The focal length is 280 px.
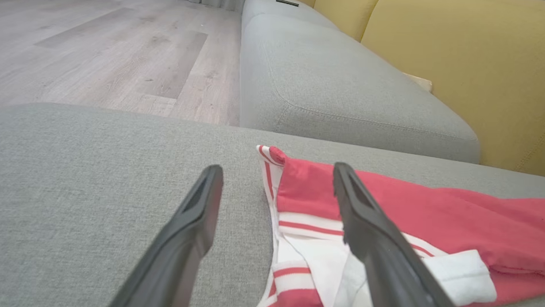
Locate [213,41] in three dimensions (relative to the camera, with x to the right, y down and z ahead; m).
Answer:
(-0.431, -0.827, 2.048)

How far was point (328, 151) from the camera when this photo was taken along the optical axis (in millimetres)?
364

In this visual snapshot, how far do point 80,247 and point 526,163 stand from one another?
86.3 centimetres

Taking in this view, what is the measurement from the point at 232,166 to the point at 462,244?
211 mm

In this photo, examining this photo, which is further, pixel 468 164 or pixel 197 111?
pixel 197 111

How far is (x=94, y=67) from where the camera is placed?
1.228 metres

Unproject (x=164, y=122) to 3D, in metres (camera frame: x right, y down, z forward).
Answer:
(-0.133, -0.038, 0.347)

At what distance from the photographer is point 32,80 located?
102.9cm

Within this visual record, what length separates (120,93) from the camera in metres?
1.098

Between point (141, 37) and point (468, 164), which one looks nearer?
point (468, 164)

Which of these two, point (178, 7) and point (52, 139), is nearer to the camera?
point (52, 139)

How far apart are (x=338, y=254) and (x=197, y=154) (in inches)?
6.75

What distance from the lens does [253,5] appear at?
175.9cm

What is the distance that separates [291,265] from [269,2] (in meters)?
1.884

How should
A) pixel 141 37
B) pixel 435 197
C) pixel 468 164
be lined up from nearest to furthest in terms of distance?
1. pixel 435 197
2. pixel 468 164
3. pixel 141 37

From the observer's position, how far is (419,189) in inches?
10.29

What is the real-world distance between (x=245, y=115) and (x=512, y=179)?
1.878 feet

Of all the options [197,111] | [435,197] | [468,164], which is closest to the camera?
[435,197]

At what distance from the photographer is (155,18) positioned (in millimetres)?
2206

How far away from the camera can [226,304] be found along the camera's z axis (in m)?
0.167

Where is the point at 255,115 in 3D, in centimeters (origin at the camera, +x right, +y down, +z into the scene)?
(-4.1, -9.0, 65.4)

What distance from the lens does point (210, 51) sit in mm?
1821

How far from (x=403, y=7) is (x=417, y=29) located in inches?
7.85
